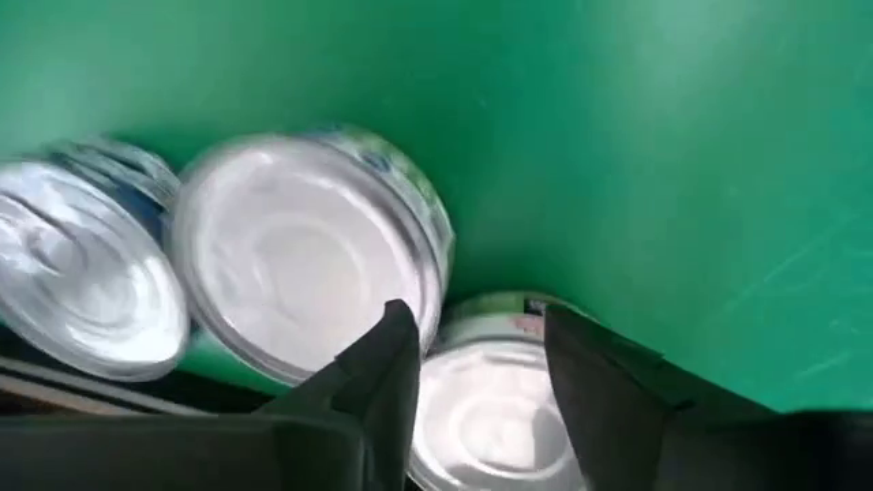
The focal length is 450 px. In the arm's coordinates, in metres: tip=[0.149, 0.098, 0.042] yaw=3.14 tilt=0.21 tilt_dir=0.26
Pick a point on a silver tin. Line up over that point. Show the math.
Silver tin: at (310, 233)
Going straight down, the gripper lands at: (498, 246)
Gap right in the picture ≈ -0.052 m
Gap up in the picture ≈ 0.013 m
Picture right, in the arm's axes = (cos(yaw), sin(yaw)) = (cos(3.14), sin(3.14)) = (-1.000, 0.002)
Picture up, in the arm's axes = (-sin(yaw), cos(yaw)) = (-0.002, -1.000)
Move = gap right * picture right + gap up * picture up = -0.052 * (-1.000, 0.002) + 0.013 * (-0.002, -1.000) = (0.052, -0.013) m
Target = tip + move = (0.149, 0.098) + (0.052, -0.013) = (0.201, 0.085) m
Distance to move = sqrt(0.052^2 + (-0.013)^2) = 0.054 m
Lined up before moving (within 0.02 m)? 0.054 >= 0.02, so no
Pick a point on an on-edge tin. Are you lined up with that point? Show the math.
On-edge tin: at (92, 300)
Going straight down, the gripper lands at: (498, 246)
Gap right in the picture ≈ -0.137 m
Gap up in the picture ≈ -0.018 m
Picture right, in the arm's axes = (cos(yaw), sin(yaw)) = (cos(3.14), sin(3.14)) = (-1.000, 0.002)
Picture up, in the arm's axes = (-sin(yaw), cos(yaw)) = (-0.002, -1.000)
Move = gap right * picture right + gap up * picture up = -0.137 * (-1.000, 0.002) + (-0.018) * (-0.002, -1.000) = (0.137, 0.018) m
Target = tip + move = (0.149, 0.098) + (0.137, 0.018) = (0.286, 0.116) m
Distance to move = sqrt(0.137^2 + 0.018^2) = 0.138 m
Lined up (within 0.02 m)? 0.138 >= 0.02, so no
